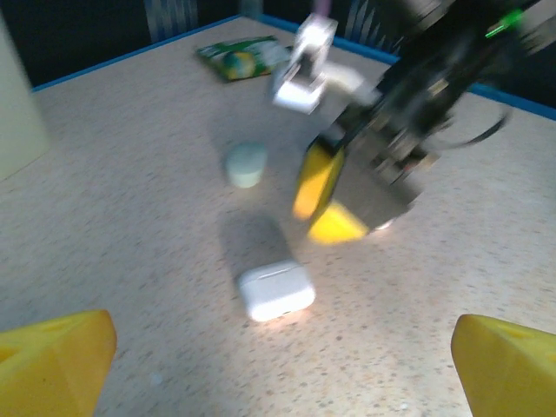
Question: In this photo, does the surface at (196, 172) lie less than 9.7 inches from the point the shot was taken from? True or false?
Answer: False.

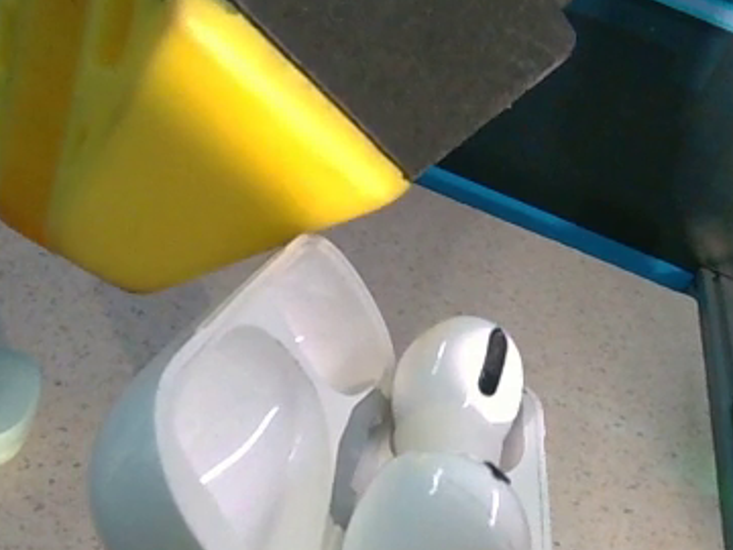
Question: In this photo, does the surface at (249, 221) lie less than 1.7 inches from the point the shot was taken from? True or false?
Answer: False.

